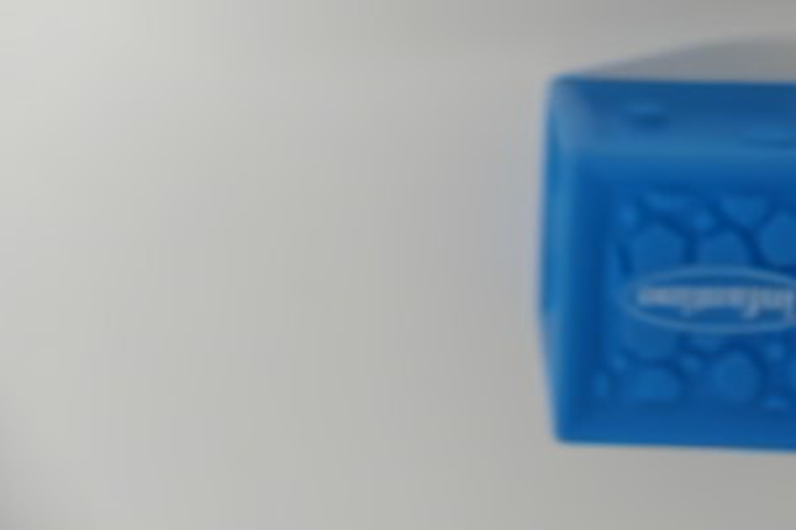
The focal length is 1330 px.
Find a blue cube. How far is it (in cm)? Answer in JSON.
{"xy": [718, 214], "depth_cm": 21.5}
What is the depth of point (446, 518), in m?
0.28
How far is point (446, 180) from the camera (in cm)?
26.4
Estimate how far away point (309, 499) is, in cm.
28.4
